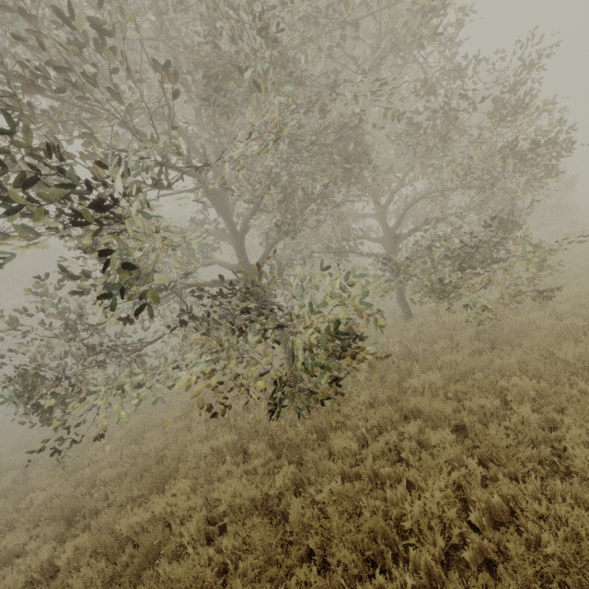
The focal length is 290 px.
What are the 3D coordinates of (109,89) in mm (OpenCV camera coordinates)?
(-2757, -3045, 4379)

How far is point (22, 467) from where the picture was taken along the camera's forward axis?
37.3ft

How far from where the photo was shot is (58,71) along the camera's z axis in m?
3.86

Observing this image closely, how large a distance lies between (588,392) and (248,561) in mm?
6160

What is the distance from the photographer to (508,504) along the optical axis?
3781mm

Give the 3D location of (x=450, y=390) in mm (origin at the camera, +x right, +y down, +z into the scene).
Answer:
(3499, 2157, 6605)

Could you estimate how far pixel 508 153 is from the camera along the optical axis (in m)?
7.35

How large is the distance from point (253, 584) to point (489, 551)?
2.81 metres

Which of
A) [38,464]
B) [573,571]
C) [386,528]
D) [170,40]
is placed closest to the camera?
[573,571]

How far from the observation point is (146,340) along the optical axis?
28.6 ft

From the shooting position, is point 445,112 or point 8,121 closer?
point 8,121

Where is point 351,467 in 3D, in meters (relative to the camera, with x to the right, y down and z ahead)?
(1.07, 3.28, 5.57)

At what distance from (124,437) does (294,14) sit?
1433 cm

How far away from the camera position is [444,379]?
6977 mm

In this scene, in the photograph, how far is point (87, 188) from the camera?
10.0ft

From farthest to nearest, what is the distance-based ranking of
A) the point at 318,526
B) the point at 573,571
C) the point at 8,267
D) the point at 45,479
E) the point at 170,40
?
the point at 8,267 > the point at 45,479 > the point at 170,40 > the point at 318,526 > the point at 573,571

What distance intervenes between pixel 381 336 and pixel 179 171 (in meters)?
8.46

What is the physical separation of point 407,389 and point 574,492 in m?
3.91

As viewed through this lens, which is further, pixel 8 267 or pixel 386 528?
pixel 8 267

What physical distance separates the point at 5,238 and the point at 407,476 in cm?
624

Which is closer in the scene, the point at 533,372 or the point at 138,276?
the point at 138,276

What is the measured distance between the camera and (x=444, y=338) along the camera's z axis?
9.38 metres

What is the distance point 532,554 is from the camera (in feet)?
9.53
